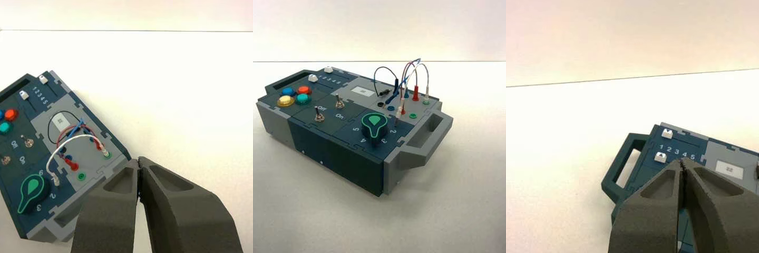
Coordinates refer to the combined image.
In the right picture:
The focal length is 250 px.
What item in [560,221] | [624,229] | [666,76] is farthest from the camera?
[666,76]

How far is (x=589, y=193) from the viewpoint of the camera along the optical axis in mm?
483

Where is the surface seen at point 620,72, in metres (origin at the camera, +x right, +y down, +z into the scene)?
(-0.032, -0.156, 0.716)

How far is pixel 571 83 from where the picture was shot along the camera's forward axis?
70.1cm

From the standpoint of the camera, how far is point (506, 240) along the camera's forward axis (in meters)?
0.428

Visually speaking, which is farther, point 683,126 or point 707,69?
point 707,69

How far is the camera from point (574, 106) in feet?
2.107

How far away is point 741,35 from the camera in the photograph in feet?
2.284

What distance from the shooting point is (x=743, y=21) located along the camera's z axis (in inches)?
26.10

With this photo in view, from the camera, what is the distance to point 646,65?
0.716 metres

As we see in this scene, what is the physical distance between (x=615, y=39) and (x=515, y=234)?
1.565 ft

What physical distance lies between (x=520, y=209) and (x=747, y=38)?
2.383ft

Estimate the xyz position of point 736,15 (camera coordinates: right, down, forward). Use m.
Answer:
(0.288, -0.308, 0.648)

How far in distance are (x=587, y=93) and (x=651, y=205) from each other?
61.6 centimetres

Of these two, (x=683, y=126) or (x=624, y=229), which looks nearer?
(x=624, y=229)

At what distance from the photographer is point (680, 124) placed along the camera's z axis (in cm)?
60.9
